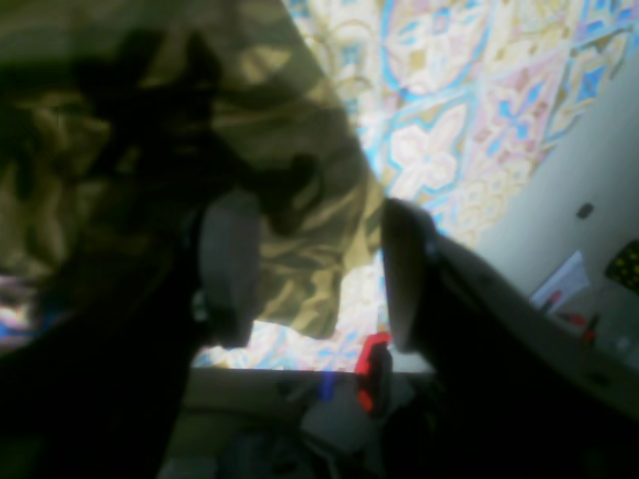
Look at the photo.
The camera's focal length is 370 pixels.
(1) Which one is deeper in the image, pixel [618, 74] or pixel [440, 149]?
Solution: pixel [618, 74]
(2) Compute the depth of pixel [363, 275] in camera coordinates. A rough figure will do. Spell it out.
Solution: thirty-two centimetres
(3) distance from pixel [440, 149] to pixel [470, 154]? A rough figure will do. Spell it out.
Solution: four centimetres
